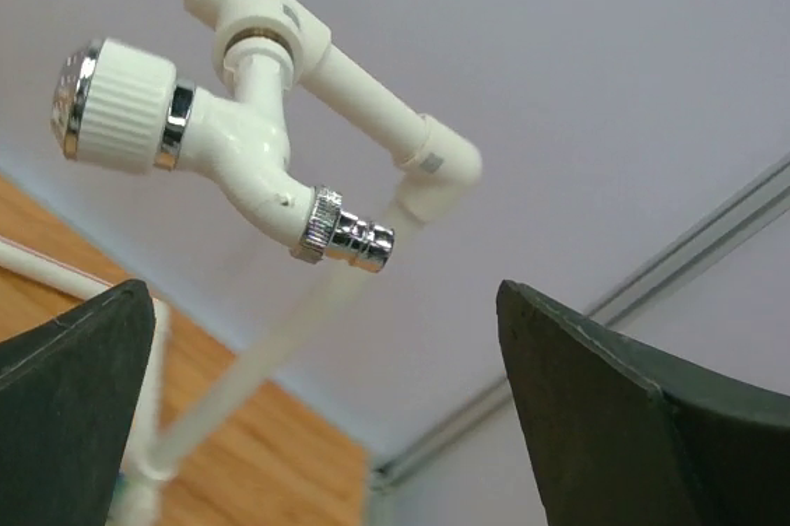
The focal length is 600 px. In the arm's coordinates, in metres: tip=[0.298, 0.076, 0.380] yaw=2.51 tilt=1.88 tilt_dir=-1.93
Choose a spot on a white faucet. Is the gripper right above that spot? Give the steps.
White faucet: at (213, 147)
Going straight down, the gripper lands: below the picture
Error right in the picture ~ -0.038 m
Error up in the picture ~ 0.052 m
Picture right, in the arm's axes = (cos(yaw), sin(yaw)) = (cos(2.51), sin(2.51)) = (-0.807, 0.590)
Picture up, in the arm's axes = (-sin(yaw), cos(yaw)) = (-0.590, -0.807)
Move = error right * picture right + error up * picture up = -0.038 * (-0.807, 0.590) + 0.052 * (-0.590, -0.807) = (0.000, -0.064) m
Goal = tip + move = (0.298, 0.076) + (0.000, -0.064) = (0.298, 0.012) m
Distance to move = sqrt(0.000**2 + (-0.064)**2) = 0.064 m
Lined up (within 0.02 m)? 0.064 >= 0.02, so no
